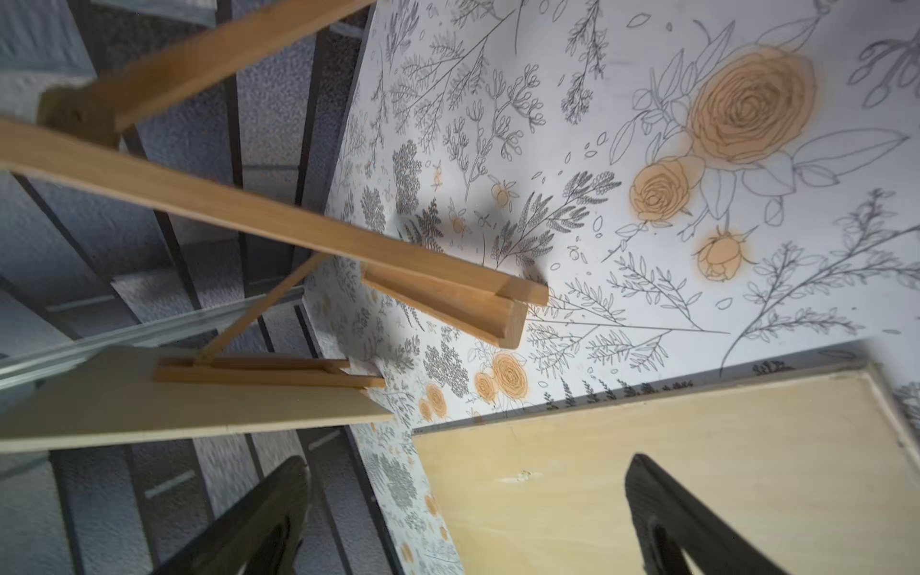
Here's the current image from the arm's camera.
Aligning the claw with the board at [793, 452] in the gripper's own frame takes 14.3 cm to the right and 3.4 cm down.
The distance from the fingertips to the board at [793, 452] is 15.2 cm.
